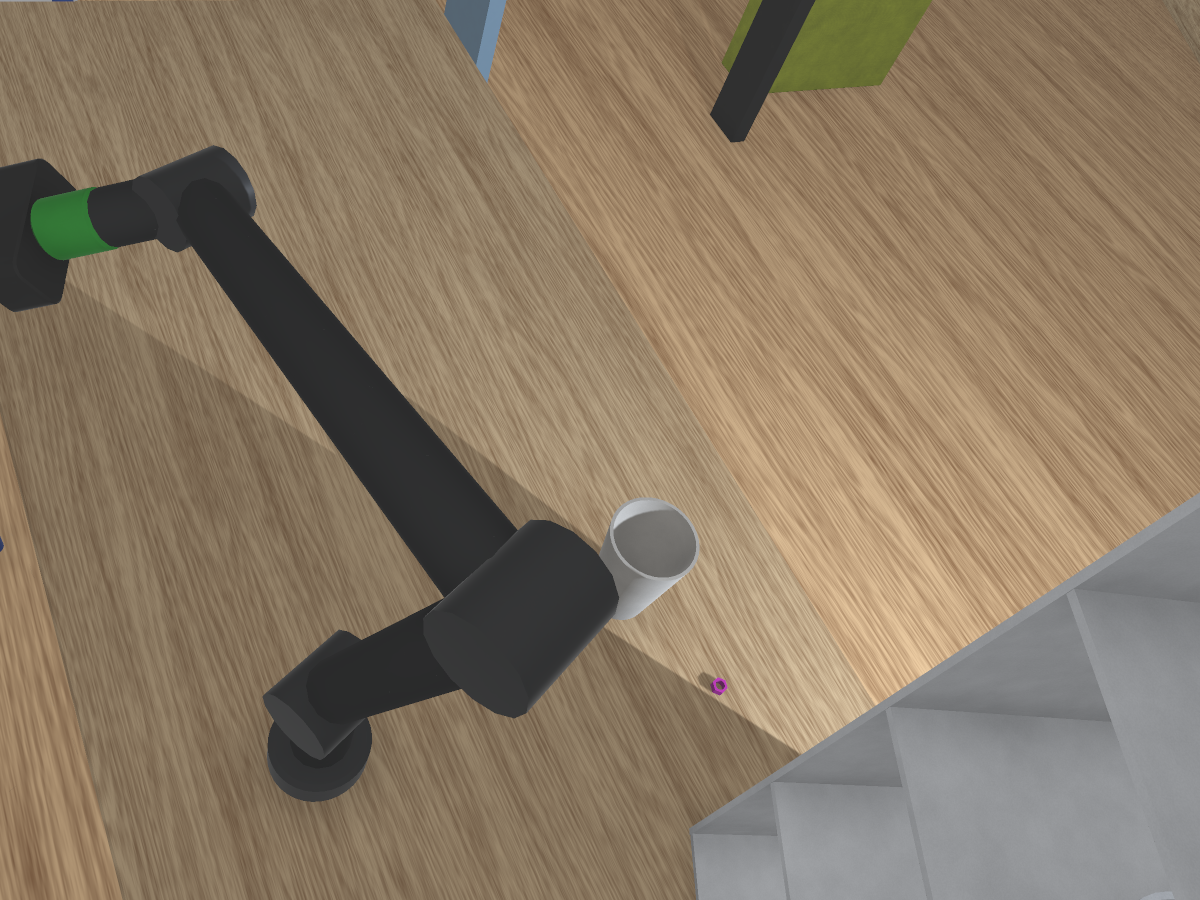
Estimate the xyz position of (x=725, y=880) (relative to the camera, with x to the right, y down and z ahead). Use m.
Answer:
(0.100, 0.342, 0.751)

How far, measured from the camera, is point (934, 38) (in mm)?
3454

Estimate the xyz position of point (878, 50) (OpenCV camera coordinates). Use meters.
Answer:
(0.877, -1.258, 2.974)

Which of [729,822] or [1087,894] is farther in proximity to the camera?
[729,822]

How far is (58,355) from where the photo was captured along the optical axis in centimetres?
84.3

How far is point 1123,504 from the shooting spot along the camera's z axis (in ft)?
7.600

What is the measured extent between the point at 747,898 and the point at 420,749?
28.5 cm

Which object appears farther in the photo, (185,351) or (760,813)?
(185,351)

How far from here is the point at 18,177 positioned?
2.268ft

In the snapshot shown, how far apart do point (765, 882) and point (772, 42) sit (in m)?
2.231

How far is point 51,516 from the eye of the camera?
761 mm

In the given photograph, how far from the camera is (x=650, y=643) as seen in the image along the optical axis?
0.856 meters

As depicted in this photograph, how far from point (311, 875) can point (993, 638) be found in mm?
498

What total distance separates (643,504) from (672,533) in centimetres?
4.0

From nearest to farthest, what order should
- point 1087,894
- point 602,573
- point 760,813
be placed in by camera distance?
1. point 602,573
2. point 1087,894
3. point 760,813

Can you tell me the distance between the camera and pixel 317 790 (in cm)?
67.5

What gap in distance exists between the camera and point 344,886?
0.674 m

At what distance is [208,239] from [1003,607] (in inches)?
73.08

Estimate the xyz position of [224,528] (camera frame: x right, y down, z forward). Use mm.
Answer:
(-317, 66, 798)

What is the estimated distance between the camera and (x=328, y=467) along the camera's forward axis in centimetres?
86.0

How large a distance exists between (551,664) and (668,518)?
1.513 feet

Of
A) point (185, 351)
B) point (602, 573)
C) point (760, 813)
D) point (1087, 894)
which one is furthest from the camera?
point (185, 351)
